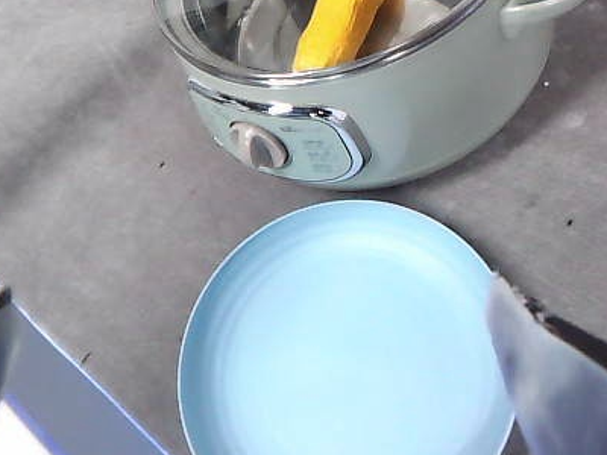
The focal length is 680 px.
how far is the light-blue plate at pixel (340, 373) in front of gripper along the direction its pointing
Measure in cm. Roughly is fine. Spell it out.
Twenty-two centimetres
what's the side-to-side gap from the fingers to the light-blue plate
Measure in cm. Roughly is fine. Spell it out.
Right by five centimetres
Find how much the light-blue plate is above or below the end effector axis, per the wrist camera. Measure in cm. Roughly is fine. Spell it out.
Down by nineteen centimetres
